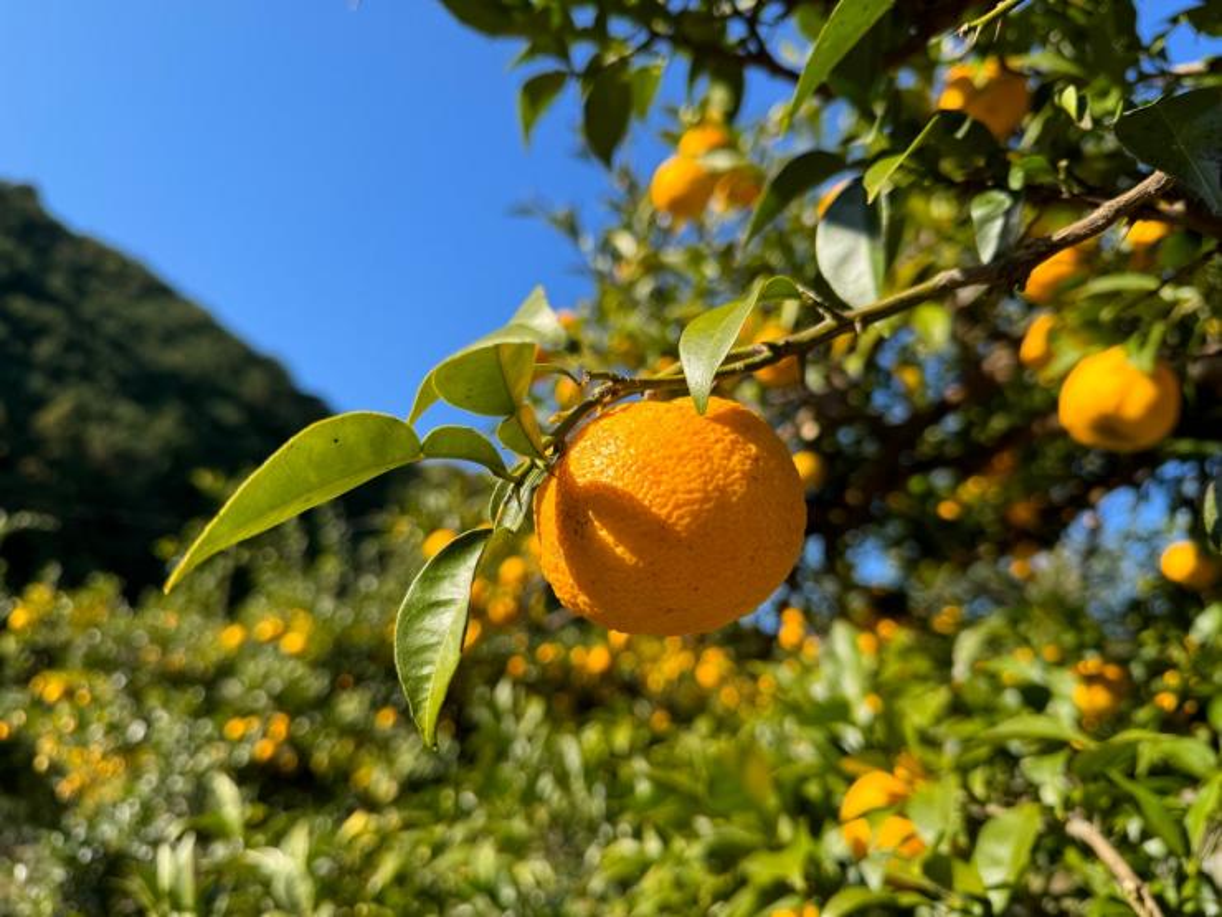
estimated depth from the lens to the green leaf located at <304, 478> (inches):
12.4
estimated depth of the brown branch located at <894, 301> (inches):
13.6
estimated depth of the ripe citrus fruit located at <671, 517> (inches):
13.5
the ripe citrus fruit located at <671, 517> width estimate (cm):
7.1
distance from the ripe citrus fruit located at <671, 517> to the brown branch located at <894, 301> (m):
0.083
